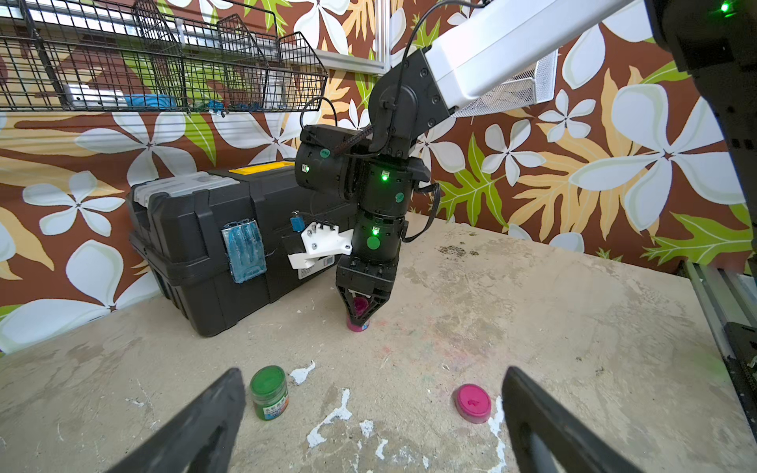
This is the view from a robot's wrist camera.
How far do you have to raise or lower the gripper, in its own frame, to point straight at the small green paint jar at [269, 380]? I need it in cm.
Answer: 15.4 cm down
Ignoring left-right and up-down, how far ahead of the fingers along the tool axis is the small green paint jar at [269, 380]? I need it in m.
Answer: 0.112 m
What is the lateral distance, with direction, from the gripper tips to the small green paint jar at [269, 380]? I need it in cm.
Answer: 10.6 cm to the left
